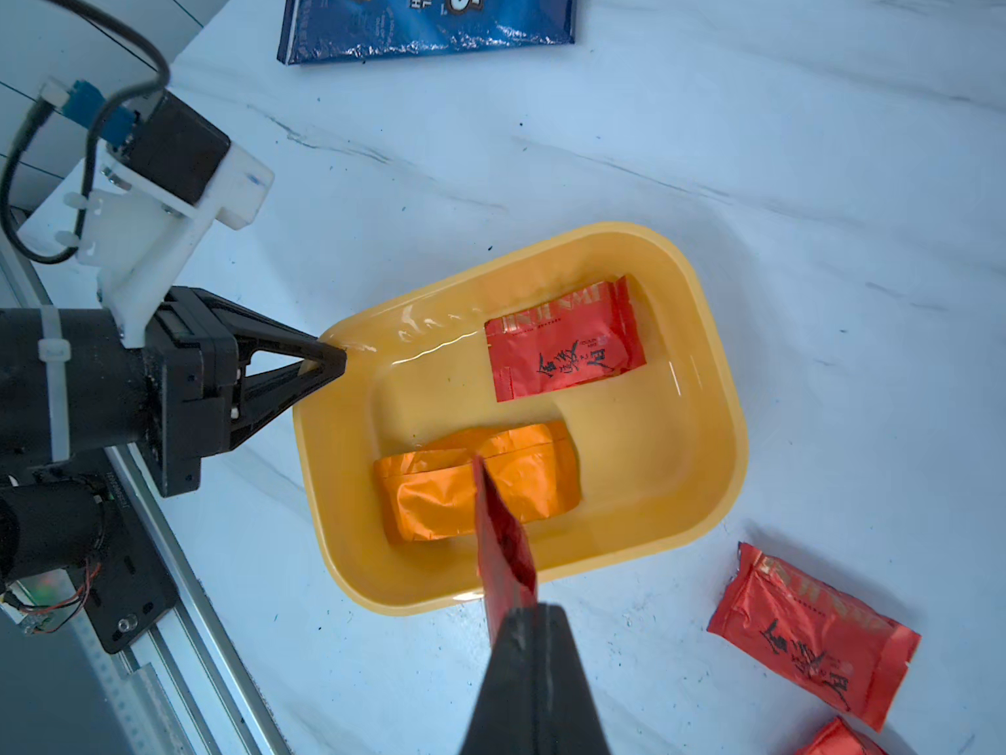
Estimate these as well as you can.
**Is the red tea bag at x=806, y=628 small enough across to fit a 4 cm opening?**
no

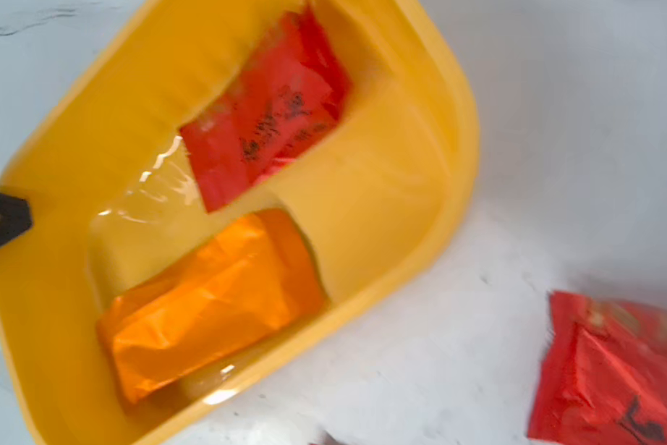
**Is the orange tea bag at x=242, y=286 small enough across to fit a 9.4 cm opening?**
yes

